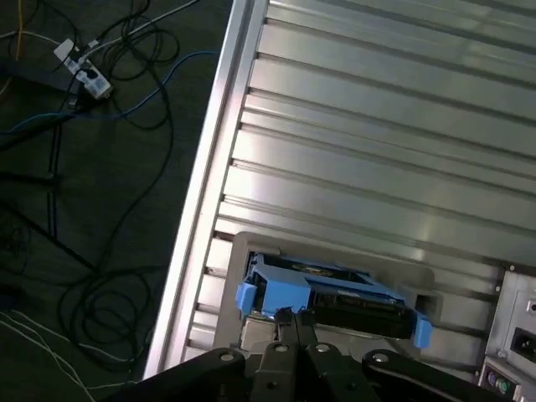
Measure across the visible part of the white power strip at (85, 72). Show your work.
Real size ≈ 23.9 cm
Endpoints: (60, 44), (106, 95)
Size in the image = √((106 − 60)² + (95 − 44)²) = 69 px
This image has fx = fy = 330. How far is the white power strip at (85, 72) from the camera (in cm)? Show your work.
Depth = focal length × real size / size in the image = 330 × 23.9 / 69 = 114.3 cm
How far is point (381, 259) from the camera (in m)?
0.351
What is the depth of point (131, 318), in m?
1.176
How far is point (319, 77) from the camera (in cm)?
35.8
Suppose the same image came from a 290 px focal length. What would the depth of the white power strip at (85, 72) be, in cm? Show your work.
Depth = focal length × real size / size in the image = 290 × 23.9 / 69 = 100.4 cm
